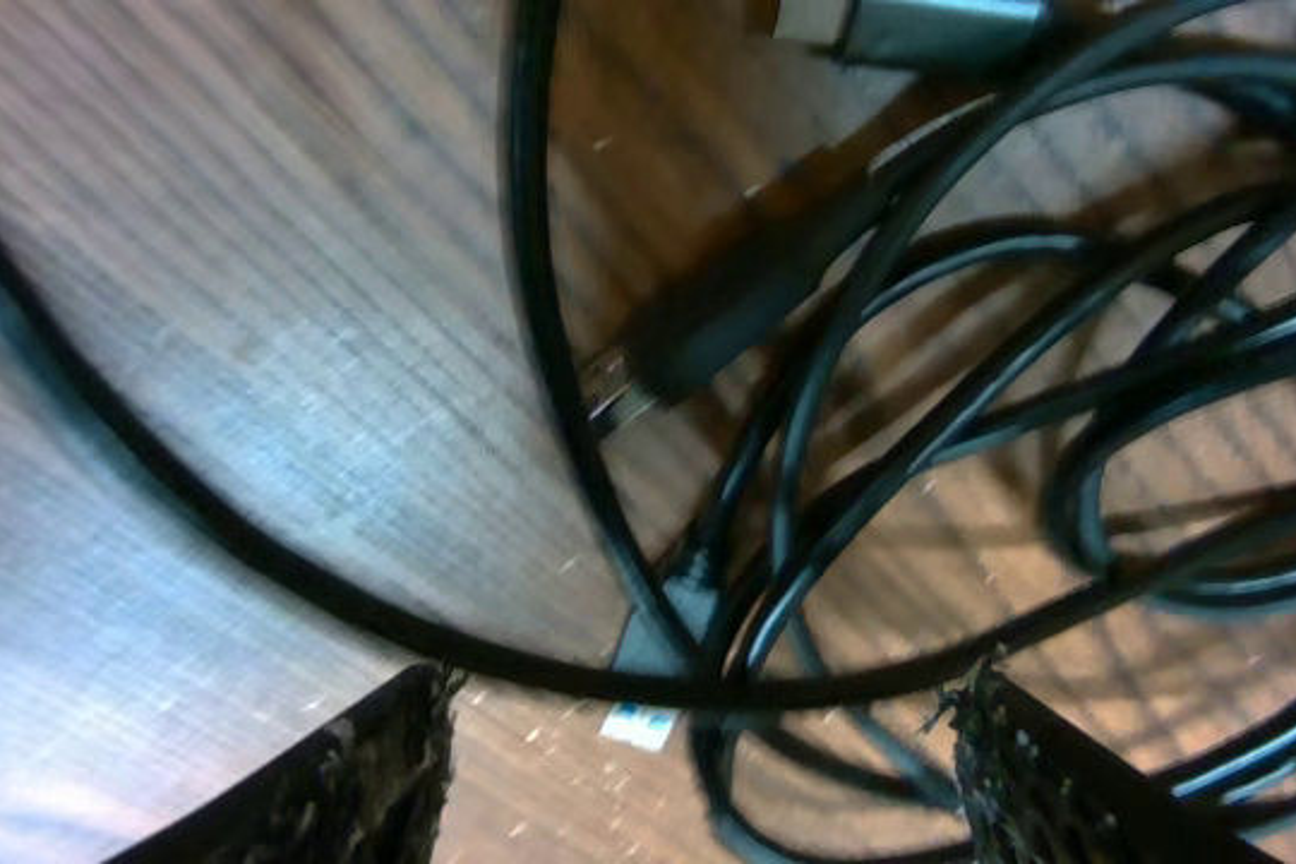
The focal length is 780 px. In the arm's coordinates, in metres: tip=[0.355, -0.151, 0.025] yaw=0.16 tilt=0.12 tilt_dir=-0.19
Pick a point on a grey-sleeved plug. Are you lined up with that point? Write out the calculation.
Grey-sleeved plug: pixel (966, 37)
Spot straight below the gripper: (681, 547)
Offset right in the picture ≈ 0.031 m
Offset up in the picture ≈ 0.074 m
Picture right, in the arm's axes = (cos(yaw), sin(yaw)) = (cos(0.16), sin(0.16)) = (0.987, 0.159)
Picture up, in the arm's axes = (-sin(yaw), cos(yaw)) = (-0.159, 0.987)
Move = offset right × picture right + offset up × picture up = 0.031 × (0.987, 0.159) + 0.074 × (-0.159, 0.987) = (0.019, 0.078) m
Target = tip + move = (0.355, -0.151) + (0.019, 0.078) = (0.374, -0.073) m
Distance to move = √(0.019² + 0.078²) = 0.080 m
Lined up (within 0.02 m)? 0.080 ≥ 0.02, so no
